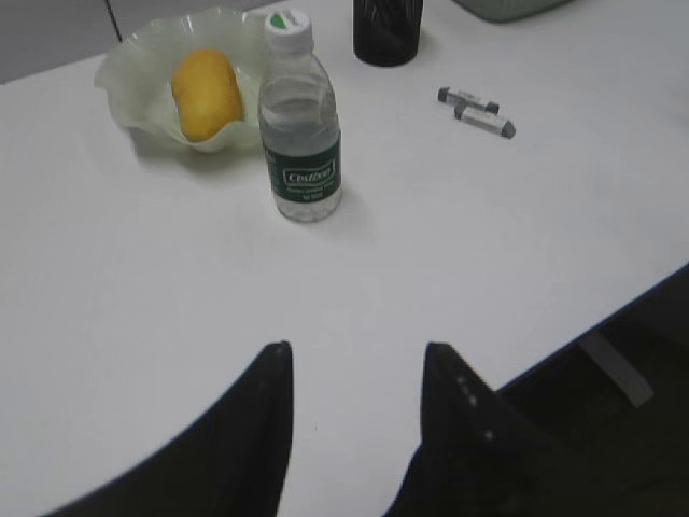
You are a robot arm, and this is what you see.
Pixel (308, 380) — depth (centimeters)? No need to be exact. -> About 36 centimeters.
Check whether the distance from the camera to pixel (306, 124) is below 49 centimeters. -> Yes.
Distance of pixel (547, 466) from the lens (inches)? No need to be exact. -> About 3 inches.
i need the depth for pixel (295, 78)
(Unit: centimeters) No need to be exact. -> About 36 centimeters.
